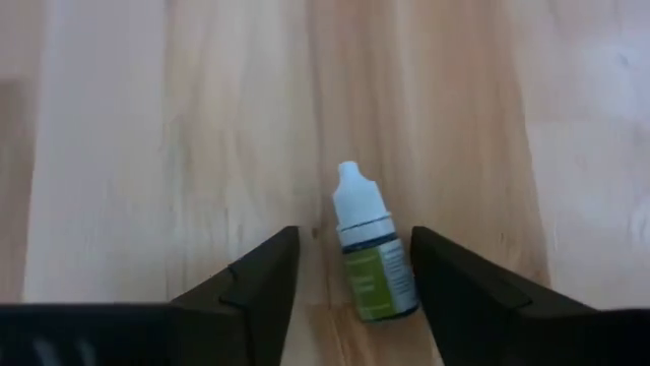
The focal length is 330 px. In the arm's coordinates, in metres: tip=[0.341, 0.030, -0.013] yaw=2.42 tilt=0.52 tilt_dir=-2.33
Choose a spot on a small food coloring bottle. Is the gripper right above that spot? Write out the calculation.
Small food coloring bottle: at (370, 266)
Where the gripper would land: (357, 243)
Offset right in the image ~ 0.002 m
Offset up in the image ~ -0.006 m
Image right, in the arm's axes = (cos(yaw), sin(yaw)) = (cos(2.42), sin(2.42)) = (-0.751, 0.661)
Image up, in the arm's axes = (-sin(yaw), cos(yaw)) = (-0.661, -0.751)
Move = offset right * image right + offset up * image up = 0.002 * (-0.751, 0.661) + (-0.006) * (-0.661, -0.751) = (0.002, 0.006) m
New position = tip + move = (0.341, 0.030) + (0.002, 0.006) = (0.343, 0.036) m
Length of the move = sqrt(0.002**2 + 0.006**2) = 0.006 m
Lined up (within 0.02 m)? 0.006 < 0.02, so yes
